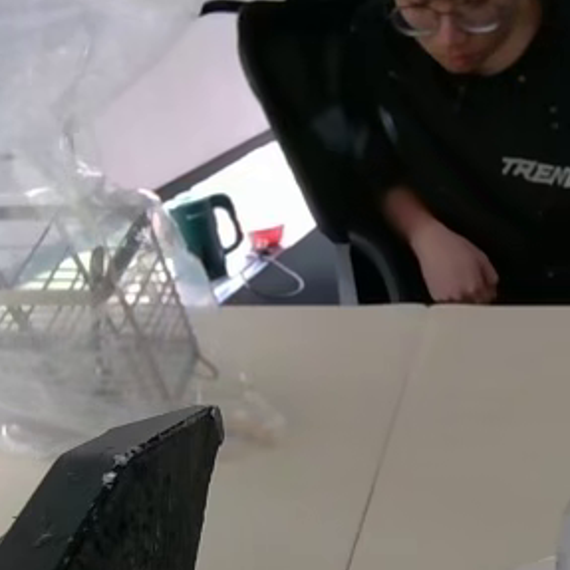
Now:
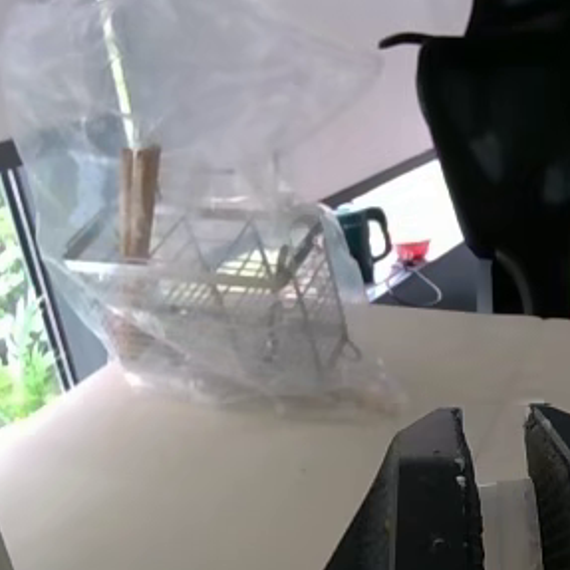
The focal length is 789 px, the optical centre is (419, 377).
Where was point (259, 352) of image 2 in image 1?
[86, 384]
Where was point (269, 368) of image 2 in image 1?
[101, 403]
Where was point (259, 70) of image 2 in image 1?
[36, 15]
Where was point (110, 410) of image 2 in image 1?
out of view
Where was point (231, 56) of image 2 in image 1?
out of view
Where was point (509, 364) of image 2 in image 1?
[396, 361]
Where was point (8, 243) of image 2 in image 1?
out of view
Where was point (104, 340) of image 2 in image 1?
out of view
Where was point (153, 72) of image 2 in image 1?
out of view
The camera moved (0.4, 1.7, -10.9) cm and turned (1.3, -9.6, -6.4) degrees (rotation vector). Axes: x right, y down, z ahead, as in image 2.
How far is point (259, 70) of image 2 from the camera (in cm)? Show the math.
In image 1: (36, 15)
Lens distortion: too large to triangulate
Depth by eye: about 54.9 cm
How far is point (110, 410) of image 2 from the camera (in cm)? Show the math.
In image 1: out of view, so can't triangulate
Depth by eye: about 66.6 cm
